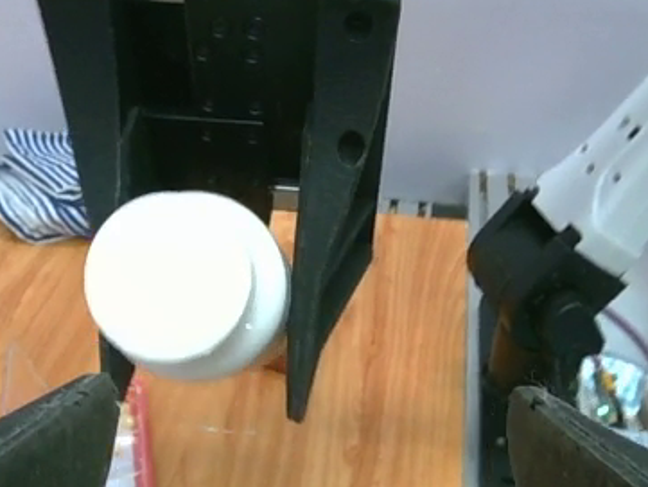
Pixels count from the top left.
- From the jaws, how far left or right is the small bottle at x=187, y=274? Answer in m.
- Just about 0.026 meters to the left.
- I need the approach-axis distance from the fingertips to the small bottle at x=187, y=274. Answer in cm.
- About 2.6 centimeters along the axis.
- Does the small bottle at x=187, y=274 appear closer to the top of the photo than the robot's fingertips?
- Yes.
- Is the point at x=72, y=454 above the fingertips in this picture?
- No.
